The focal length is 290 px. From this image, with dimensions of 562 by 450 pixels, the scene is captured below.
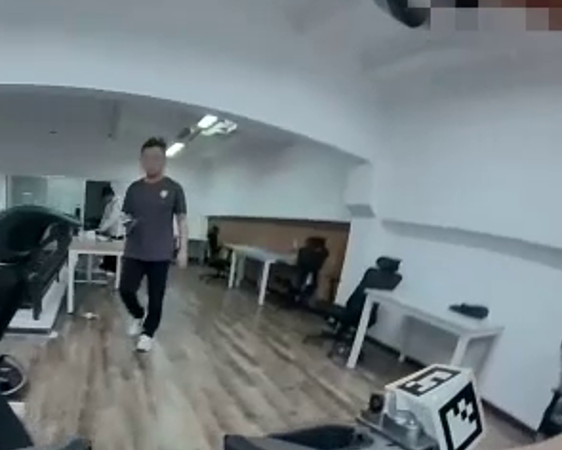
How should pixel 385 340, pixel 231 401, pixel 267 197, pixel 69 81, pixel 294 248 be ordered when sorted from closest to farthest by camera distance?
pixel 231 401 → pixel 69 81 → pixel 385 340 → pixel 294 248 → pixel 267 197

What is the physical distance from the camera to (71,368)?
4.597 ft

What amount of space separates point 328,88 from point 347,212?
1.674 m

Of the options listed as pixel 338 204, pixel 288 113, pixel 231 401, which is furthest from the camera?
pixel 338 204

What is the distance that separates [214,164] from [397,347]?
5.563 m

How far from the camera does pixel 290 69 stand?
3162mm

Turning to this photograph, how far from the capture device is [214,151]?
7199 mm

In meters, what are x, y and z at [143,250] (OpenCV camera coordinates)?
(-1.068, 0.173, 2.112)

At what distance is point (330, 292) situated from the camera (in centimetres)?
433.5

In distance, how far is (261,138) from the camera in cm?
617.6

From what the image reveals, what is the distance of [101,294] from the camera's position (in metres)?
3.256

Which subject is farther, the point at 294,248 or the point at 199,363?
the point at 294,248

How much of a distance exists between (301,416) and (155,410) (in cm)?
97.5

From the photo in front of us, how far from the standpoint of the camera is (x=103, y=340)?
6.491 feet

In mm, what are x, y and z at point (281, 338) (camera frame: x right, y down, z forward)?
(55, 1242, 3146)

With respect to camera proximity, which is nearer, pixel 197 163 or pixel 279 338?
pixel 279 338

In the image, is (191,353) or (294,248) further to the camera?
(294,248)

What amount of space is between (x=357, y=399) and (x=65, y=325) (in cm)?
269.1

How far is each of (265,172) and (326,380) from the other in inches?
175.35

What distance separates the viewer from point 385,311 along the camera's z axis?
144.41 inches

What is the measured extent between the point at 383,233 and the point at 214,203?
14.277 ft

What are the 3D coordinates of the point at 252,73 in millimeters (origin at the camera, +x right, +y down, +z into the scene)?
(-194, -1503, 2896)

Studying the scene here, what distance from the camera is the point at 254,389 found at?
1.876 m
